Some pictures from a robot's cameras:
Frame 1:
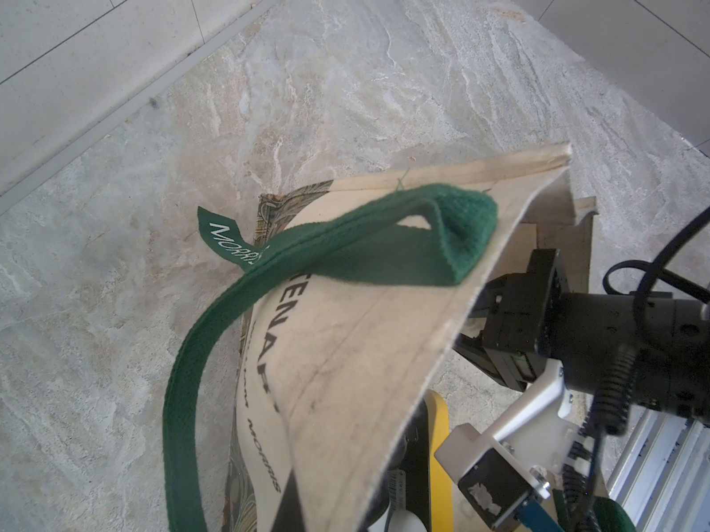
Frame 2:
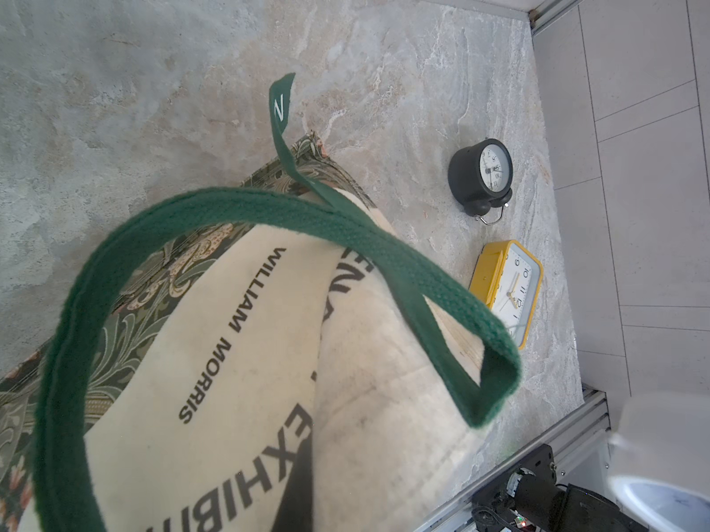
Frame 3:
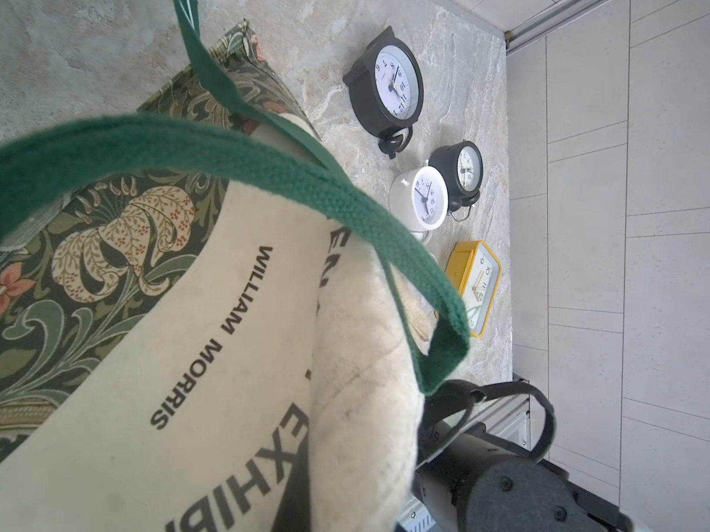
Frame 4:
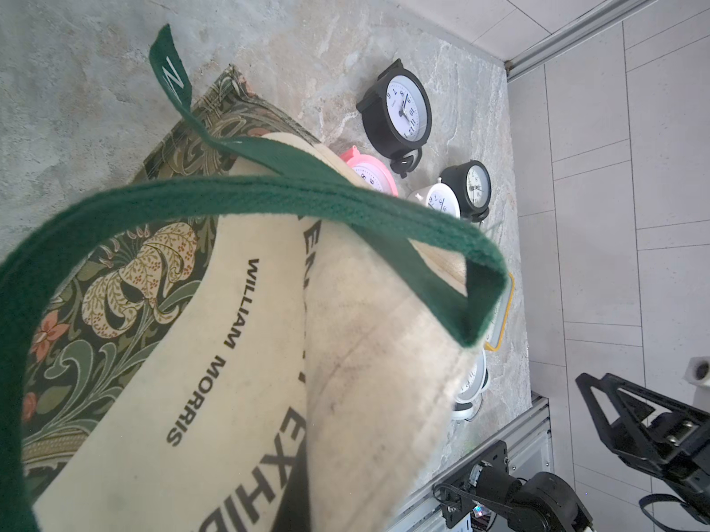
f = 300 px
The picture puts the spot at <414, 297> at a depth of 0.081 m.
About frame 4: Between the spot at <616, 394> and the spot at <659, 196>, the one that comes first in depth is the spot at <616, 394>.
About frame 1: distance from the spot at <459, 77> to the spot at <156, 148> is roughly 0.435 m
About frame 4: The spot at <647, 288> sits 0.602 m from the camera.
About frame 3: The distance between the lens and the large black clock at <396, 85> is 0.429 m.
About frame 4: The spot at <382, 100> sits 0.412 m from the camera.
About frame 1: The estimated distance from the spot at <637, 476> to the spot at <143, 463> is 0.539 m.
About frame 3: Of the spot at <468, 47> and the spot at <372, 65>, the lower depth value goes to the spot at <372, 65>.
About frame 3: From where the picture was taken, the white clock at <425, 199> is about 0.477 m away.
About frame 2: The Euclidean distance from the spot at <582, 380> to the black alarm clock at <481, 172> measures 0.519 m.
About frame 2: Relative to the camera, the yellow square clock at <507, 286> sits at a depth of 0.509 m.
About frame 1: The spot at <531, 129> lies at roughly 0.479 m from the camera.
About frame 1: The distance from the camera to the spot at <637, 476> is 0.373 m.
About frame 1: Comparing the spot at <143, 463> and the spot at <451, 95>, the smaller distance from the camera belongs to the spot at <143, 463>.
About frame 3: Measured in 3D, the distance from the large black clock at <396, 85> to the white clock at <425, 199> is 0.155 m.
